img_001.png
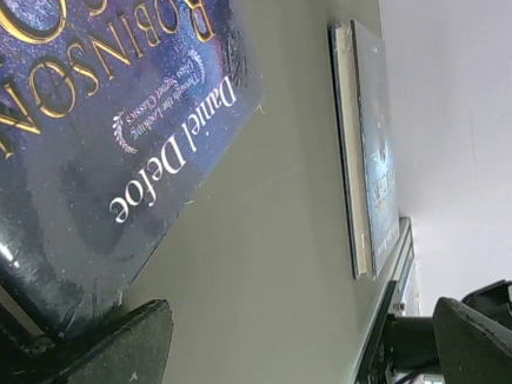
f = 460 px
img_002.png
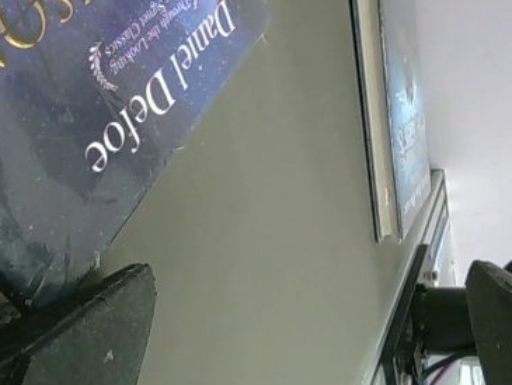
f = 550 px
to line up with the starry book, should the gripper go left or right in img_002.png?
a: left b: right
a
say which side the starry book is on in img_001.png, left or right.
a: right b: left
b
